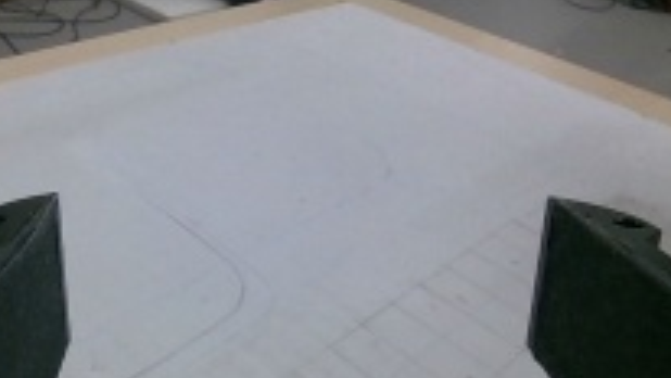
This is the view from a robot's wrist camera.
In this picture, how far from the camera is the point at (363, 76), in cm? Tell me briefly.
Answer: The point at (363, 76) has a depth from the camera of 48.7 centimeters.
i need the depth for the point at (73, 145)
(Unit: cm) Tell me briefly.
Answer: The camera is separated from the point at (73, 145) by 35.2 centimeters.
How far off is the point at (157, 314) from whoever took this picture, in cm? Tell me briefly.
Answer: From the lens, the point at (157, 314) is about 26.1 centimeters away.
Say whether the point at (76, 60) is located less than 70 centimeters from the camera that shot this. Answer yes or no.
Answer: Yes
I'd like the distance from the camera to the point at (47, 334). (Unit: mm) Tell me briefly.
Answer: The estimated depth of the point at (47, 334) from the camera is 89 millimeters.
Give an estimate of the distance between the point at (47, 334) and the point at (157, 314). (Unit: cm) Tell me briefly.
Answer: The distance from the point at (47, 334) to the point at (157, 314) is 17.6 centimeters.
